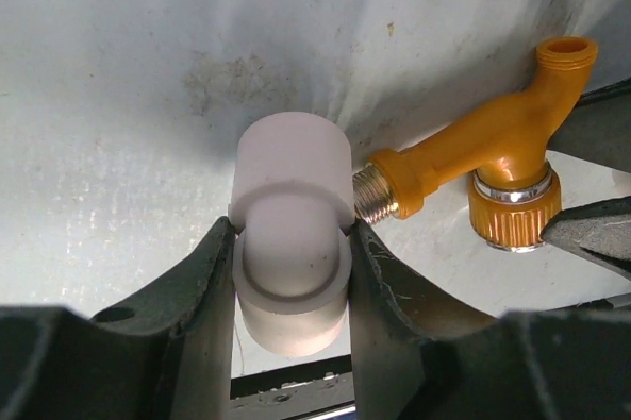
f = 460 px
If a detector's box for the white fitting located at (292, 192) landed squarely on the orange faucet, is the box displaced to the left or right of where it belongs?
Right.
Between the claim that the orange faucet is further left than the white fitting and the claim that the white fitting is further left than the orange faucet, which is mistaken, the first claim or the second claim?
The first claim.
